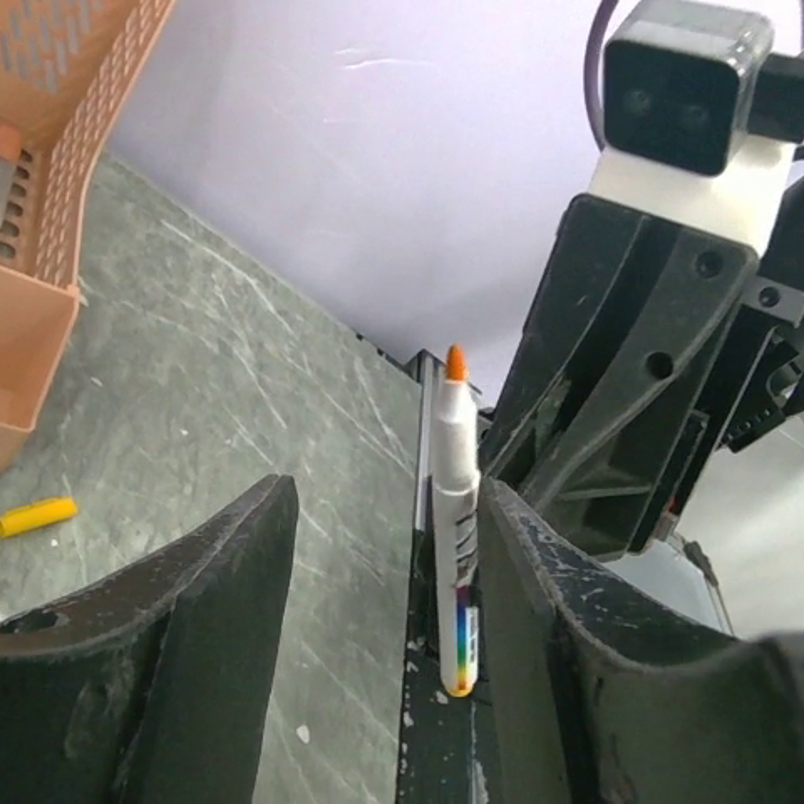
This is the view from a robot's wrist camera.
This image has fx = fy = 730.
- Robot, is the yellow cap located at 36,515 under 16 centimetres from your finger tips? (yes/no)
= No.
